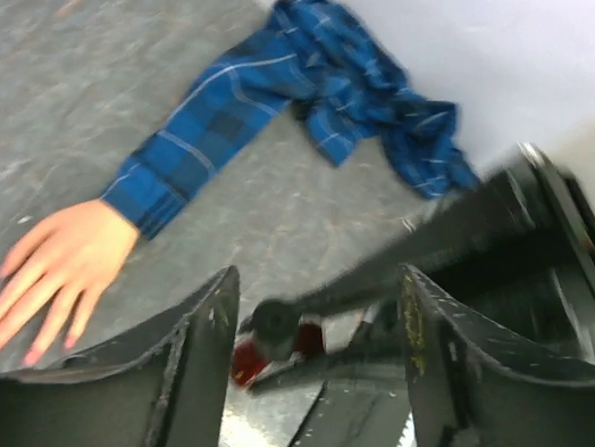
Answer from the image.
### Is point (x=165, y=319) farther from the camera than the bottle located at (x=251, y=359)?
No

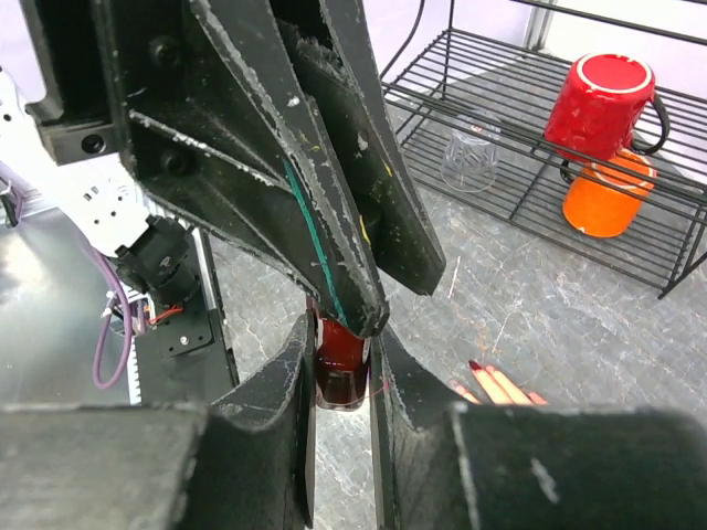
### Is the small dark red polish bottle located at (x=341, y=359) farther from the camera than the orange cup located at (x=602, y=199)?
No

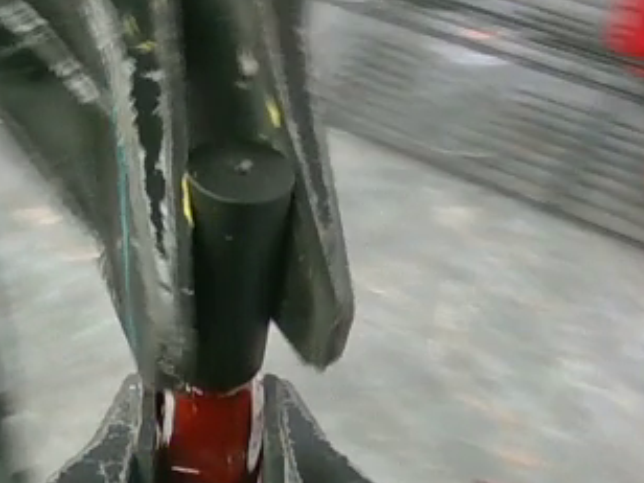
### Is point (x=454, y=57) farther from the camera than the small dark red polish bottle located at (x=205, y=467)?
Yes

